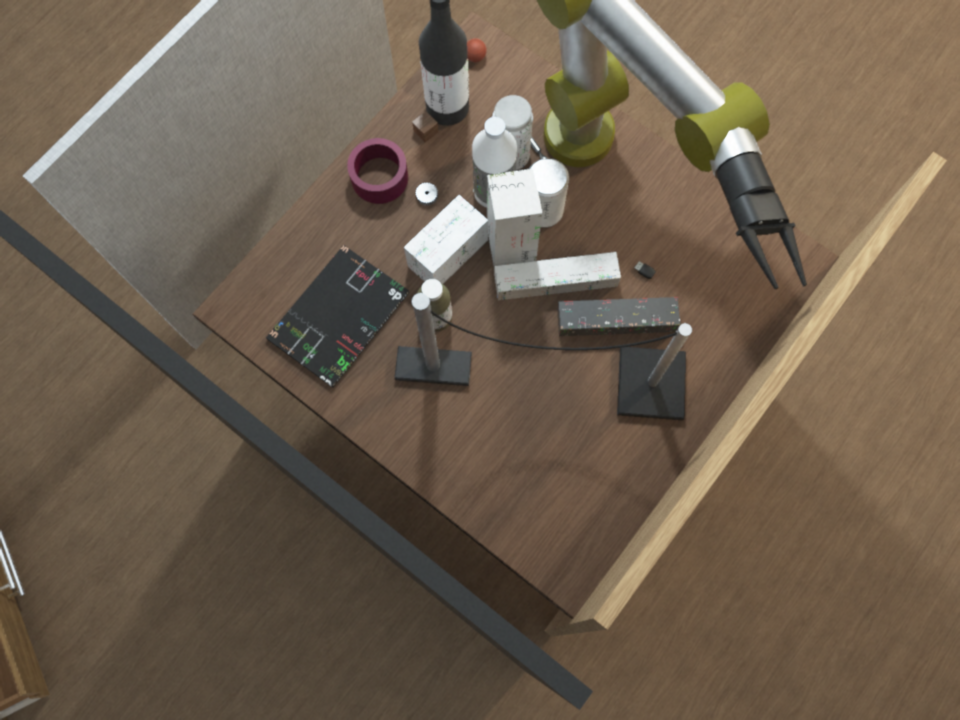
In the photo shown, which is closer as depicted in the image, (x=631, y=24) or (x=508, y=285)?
(x=631, y=24)

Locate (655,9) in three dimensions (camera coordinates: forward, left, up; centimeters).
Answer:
(248.8, -45.9, 91.6)

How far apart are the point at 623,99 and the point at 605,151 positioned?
12.1 cm

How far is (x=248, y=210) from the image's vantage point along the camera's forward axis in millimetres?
2023

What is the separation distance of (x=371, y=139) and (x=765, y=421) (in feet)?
3.719

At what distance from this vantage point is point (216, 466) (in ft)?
7.053

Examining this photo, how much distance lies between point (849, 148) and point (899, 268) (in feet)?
1.089

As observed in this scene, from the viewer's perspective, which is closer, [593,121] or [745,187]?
[745,187]

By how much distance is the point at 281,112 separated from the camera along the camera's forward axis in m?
1.887

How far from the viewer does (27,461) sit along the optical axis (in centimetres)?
215.6

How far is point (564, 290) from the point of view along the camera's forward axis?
5.095 ft

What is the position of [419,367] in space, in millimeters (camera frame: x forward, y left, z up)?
(1513, 96, -12)

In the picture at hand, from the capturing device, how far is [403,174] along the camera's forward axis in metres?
1.574

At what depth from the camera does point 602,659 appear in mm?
2024

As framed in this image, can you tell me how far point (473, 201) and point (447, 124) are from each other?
0.498 feet

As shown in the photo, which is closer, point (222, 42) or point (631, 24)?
point (631, 24)

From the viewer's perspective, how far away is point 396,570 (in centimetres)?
208.1

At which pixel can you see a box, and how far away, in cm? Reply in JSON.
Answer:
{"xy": [618, 316], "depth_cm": 151.2}
